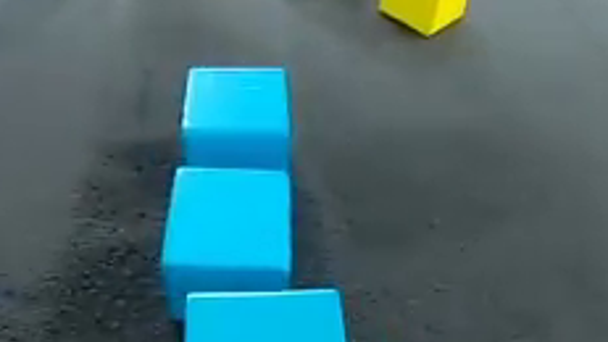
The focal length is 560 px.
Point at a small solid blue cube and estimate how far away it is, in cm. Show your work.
Position in the image: (235, 111)
Edges: (182, 119), (290, 119)
Apparent span = 290 − 182 = 108 px
Real span ≈ 3.0 cm
Distance from the camera = focal length × real span ÷ apparent span = 560 × 3.0 ÷ 108 = 15.6 cm
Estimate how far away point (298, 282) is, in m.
0.154
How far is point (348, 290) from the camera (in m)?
0.153
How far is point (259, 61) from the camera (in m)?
0.223
